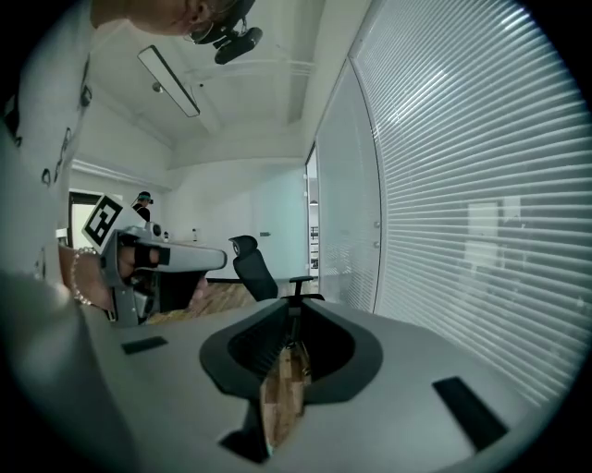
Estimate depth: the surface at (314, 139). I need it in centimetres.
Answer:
173.0 centimetres
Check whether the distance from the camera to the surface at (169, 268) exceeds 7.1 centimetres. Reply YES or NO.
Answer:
YES
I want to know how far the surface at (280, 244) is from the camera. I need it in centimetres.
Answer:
273.7 centimetres
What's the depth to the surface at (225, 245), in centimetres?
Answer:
264.8 centimetres
